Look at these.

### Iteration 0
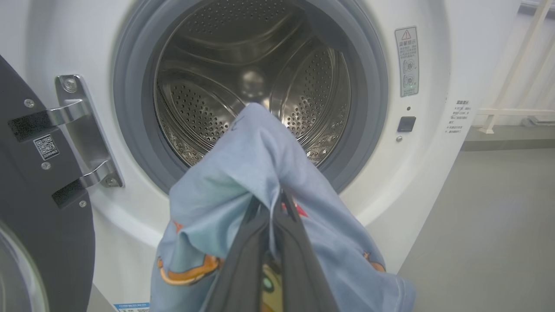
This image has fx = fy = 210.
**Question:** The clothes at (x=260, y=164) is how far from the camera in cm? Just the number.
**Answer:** 8.5

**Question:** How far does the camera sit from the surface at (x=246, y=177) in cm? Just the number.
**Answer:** 8.2

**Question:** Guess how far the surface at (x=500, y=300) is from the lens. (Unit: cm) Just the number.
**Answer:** 49.3


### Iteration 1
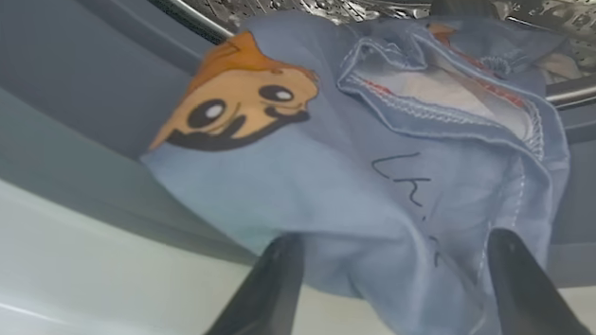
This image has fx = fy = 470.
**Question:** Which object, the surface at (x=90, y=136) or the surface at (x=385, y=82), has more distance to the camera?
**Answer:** surface at (x=385, y=82)

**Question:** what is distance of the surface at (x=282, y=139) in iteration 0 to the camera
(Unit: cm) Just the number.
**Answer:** 10.0


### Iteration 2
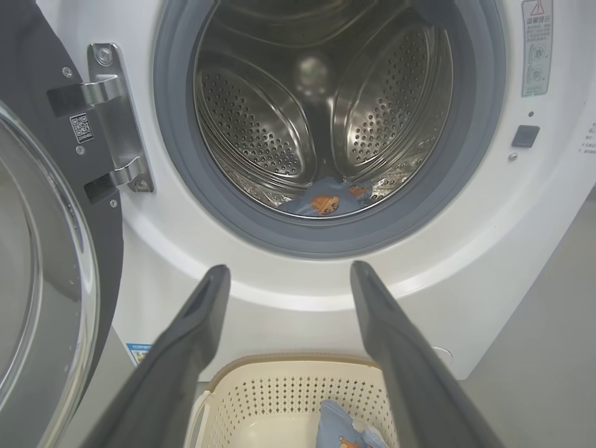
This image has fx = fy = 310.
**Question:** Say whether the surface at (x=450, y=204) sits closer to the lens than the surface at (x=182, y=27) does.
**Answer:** no

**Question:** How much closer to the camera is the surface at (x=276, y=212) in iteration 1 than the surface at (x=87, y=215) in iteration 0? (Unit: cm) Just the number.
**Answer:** 13.0

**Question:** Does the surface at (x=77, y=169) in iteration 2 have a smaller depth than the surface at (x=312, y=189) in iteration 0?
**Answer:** no

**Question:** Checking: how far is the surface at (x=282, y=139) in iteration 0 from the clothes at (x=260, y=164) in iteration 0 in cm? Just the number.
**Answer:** 2.1

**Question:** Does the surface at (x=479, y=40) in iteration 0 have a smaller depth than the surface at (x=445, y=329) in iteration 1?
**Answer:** no

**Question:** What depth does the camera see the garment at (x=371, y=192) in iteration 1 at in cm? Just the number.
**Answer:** 10.1

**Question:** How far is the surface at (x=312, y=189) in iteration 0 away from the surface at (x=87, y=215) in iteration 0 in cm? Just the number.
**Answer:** 26.9

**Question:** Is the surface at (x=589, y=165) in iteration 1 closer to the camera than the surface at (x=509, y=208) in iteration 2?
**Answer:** yes

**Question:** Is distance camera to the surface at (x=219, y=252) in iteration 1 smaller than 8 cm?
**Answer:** no

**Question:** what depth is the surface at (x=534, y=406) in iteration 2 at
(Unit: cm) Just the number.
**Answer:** 52.9

